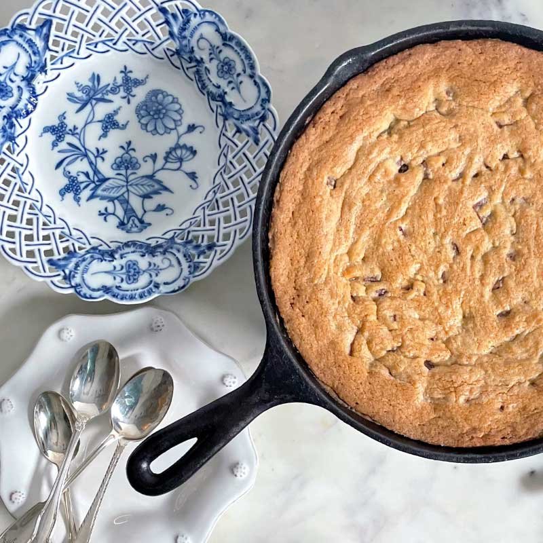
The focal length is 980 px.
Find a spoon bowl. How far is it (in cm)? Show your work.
Pixel: (53, 425)
Endpoints: (50, 391), (57, 465)
Apparent span = sqrt((57 - 50)^2 + (465 - 391)^2) = 74 px
Real span: about 5.2 cm
Depth = focal length * real span / apparent span = 980 * 5.2 / 74 = 68.9 cm
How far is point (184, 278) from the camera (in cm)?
67.4
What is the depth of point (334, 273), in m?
0.601
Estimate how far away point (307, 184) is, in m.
0.598
